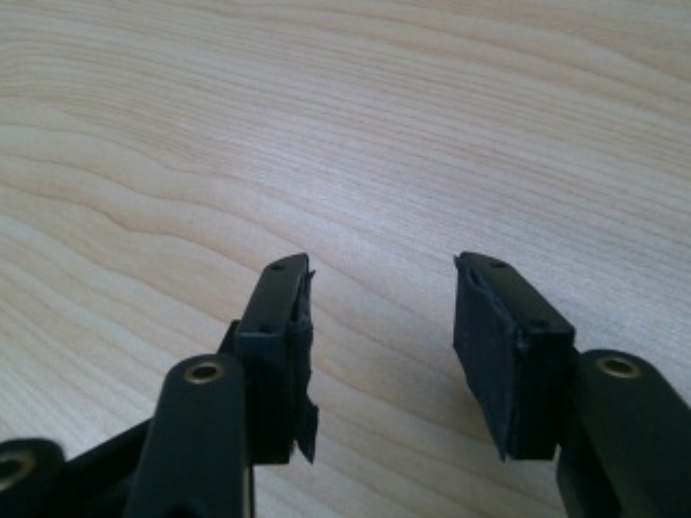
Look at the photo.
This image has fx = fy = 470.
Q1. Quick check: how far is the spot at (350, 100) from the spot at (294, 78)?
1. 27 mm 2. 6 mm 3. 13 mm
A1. 1.

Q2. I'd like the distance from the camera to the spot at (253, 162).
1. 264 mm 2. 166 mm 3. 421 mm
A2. 2.

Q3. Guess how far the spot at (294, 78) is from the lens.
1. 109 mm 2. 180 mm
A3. 2.

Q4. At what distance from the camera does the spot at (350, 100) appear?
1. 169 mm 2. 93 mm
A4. 1.

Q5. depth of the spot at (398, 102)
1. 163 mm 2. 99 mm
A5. 1.

